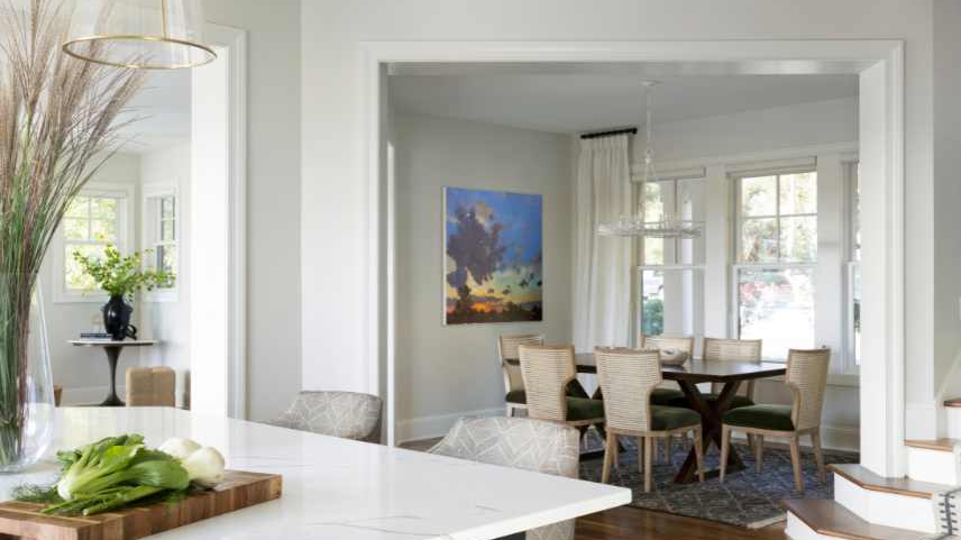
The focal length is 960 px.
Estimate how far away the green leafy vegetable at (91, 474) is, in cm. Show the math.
Opposite edges: (14, 498), (179, 458)
True size ~ 27.0 cm
Apparent size = sqrt((179 - 14)**2 + (498 - 458)**2) = 170 px
Depth = focal length * true size / apparent size = 960 * 27.0 / 170 = 152.5 cm
